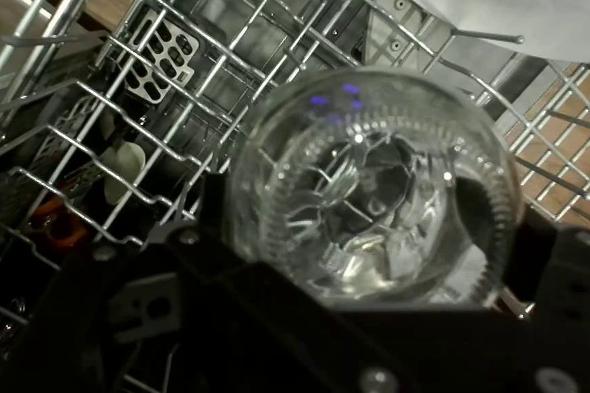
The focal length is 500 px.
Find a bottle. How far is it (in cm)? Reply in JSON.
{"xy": [371, 175], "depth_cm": 14.1}
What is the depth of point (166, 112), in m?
0.591
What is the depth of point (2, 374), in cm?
7.9
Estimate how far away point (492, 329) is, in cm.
9.2
